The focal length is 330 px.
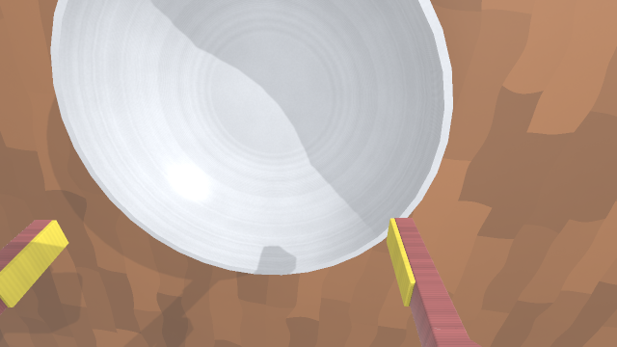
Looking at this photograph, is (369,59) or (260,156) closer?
(369,59)

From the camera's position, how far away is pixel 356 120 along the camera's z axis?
0.551 feet

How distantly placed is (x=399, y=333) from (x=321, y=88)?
0.197 metres

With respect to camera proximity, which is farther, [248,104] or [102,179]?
[248,104]

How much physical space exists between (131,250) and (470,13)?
0.832ft

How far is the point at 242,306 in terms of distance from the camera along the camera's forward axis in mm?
253

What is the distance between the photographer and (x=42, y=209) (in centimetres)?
22.6

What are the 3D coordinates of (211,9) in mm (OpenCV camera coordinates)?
(-44, -75, 149)

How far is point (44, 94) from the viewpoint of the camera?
186 millimetres

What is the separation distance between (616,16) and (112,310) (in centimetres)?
37.0

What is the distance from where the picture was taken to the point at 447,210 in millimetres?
196

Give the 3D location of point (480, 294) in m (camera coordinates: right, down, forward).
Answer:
(0.118, 0.083, 0.225)

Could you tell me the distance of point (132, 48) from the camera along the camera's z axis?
0.147 m

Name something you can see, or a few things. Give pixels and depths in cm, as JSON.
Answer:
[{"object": "bowl", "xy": [256, 120], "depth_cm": 17.7}]

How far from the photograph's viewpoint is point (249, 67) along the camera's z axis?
0.164 m

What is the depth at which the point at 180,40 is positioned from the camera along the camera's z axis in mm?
155

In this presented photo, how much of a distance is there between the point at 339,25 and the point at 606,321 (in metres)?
0.267

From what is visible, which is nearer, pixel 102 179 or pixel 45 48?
pixel 102 179
